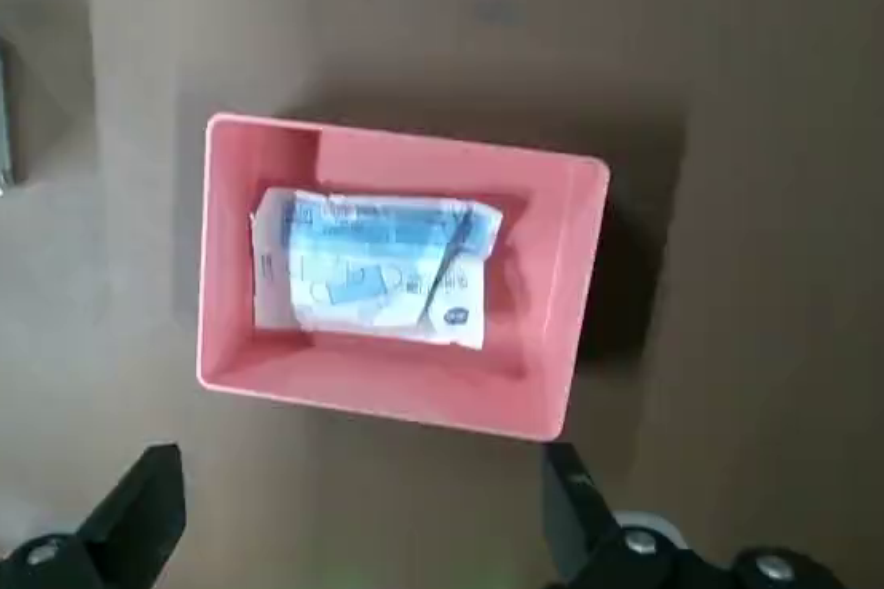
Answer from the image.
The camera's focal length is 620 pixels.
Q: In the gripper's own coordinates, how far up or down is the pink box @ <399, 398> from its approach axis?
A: 14.1 cm down
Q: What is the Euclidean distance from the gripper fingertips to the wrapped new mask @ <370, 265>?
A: roughly 43.2 cm
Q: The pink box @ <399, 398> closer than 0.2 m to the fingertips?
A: no
